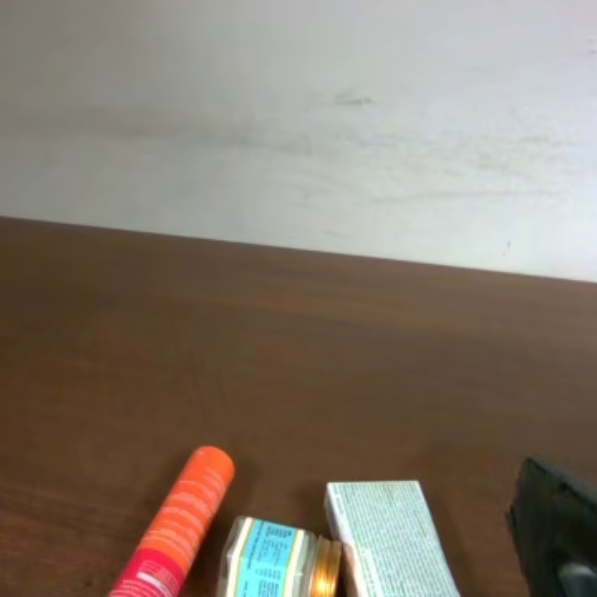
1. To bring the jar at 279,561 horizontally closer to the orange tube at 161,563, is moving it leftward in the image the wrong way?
no
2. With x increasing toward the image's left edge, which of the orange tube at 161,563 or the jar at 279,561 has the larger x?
the orange tube
